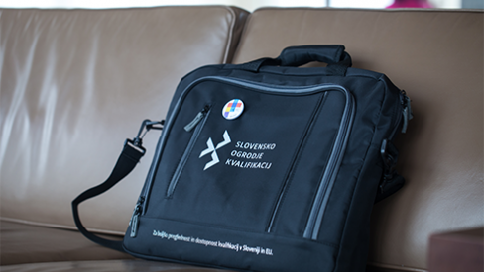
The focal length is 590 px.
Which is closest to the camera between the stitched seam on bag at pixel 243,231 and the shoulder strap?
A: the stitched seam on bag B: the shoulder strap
A: the stitched seam on bag
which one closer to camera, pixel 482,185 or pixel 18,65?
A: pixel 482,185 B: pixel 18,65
A: pixel 482,185
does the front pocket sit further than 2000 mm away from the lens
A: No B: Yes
A: No
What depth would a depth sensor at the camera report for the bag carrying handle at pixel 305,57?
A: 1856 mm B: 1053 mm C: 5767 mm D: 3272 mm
B: 1053 mm
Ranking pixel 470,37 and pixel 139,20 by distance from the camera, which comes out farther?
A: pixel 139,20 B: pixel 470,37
A: pixel 139,20
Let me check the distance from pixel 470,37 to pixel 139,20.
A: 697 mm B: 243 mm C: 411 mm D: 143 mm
A: 697 mm
